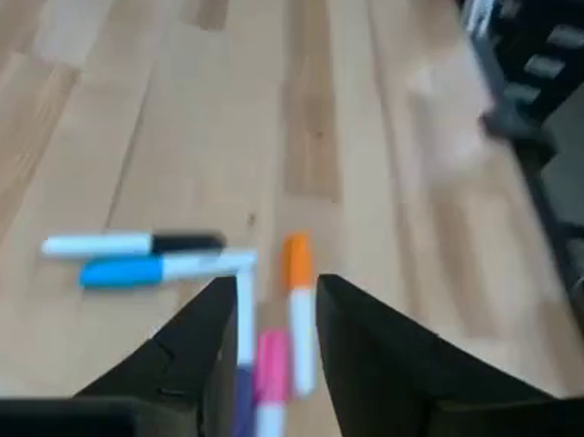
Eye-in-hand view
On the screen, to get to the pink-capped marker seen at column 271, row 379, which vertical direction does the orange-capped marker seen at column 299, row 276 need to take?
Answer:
down
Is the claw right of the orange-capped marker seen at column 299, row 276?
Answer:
no
